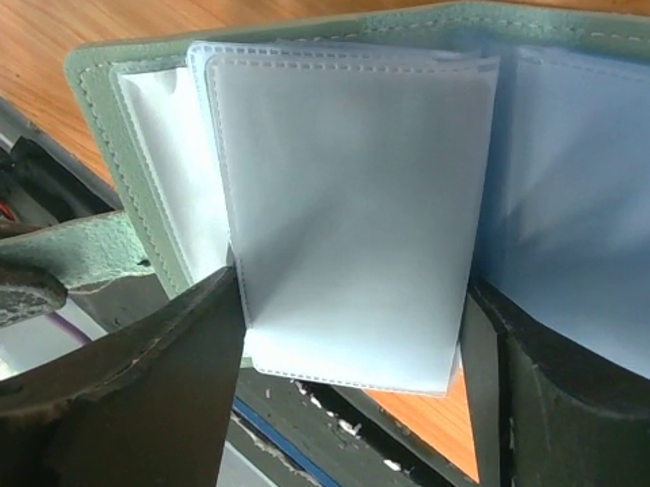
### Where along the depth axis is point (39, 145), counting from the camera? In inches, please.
~12.3 in

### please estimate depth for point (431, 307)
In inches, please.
~5.2 in

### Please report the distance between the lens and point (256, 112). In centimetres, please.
~11.1 cm

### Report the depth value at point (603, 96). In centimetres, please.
~9.6 cm

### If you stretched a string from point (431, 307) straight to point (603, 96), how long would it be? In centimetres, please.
~6.0 cm

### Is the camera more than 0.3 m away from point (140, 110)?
nope

